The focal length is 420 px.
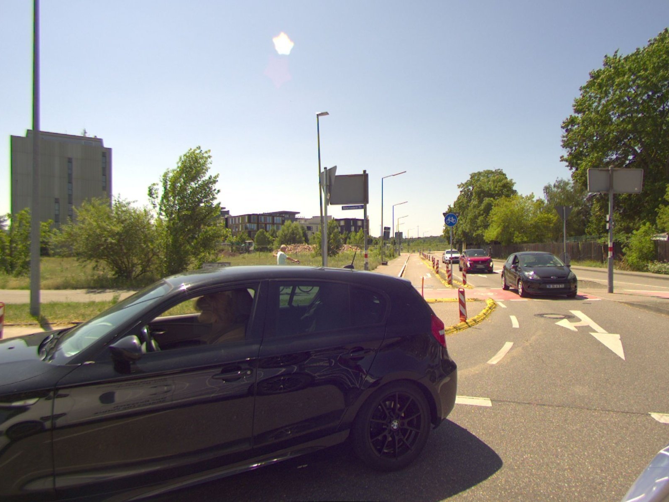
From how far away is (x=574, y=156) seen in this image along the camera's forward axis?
42.0 meters

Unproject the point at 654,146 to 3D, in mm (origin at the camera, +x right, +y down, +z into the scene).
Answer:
(31852, -9999, 40707)

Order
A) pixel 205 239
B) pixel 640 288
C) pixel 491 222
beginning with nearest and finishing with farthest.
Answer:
pixel 640 288 < pixel 205 239 < pixel 491 222

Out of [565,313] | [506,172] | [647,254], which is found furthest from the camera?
[506,172]

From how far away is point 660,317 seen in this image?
889 centimetres

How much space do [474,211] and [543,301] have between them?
55655 millimetres

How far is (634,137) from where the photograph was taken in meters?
40.6

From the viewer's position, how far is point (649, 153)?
36.6 metres

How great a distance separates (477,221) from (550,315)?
200ft

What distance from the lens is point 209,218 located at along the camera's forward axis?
747 inches

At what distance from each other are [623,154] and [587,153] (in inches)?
127

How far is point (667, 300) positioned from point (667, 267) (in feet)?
57.0

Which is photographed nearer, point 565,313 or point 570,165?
point 565,313

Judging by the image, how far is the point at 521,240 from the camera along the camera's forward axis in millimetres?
52533

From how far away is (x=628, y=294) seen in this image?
1306 centimetres

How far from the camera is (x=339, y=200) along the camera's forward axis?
51.9 feet

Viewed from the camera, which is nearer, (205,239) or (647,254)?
(205,239)

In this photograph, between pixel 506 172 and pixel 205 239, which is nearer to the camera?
pixel 205 239

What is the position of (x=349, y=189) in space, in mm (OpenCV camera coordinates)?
(599, -2265, 15753)

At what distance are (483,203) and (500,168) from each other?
17349mm

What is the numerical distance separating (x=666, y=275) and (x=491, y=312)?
1959 centimetres

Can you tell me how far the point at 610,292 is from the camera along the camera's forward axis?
45.1ft

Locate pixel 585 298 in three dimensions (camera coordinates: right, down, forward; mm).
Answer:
(7537, 1361, 12349)
